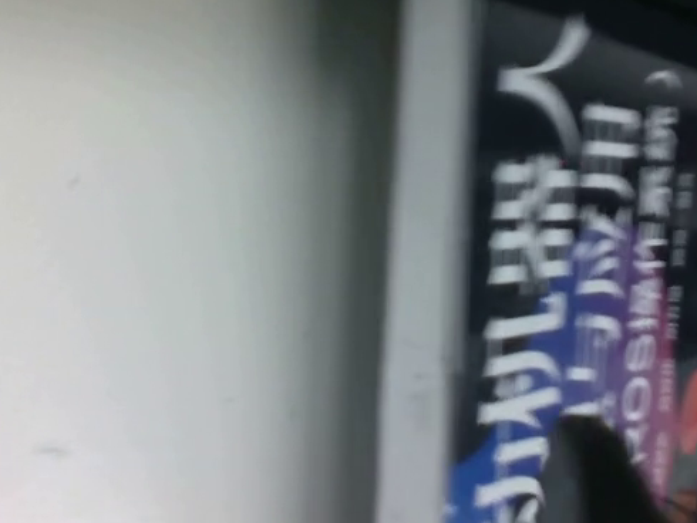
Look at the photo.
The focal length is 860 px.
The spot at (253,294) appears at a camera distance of 0.206 metres.
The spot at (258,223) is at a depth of 0.205 metres.
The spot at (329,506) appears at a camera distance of 0.231 metres.
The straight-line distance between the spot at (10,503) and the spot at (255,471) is 0.062 metres.
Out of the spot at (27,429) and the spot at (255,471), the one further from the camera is the spot at (255,471).
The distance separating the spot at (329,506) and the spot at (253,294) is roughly 0.066 metres.
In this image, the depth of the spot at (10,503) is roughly 0.167 metres.
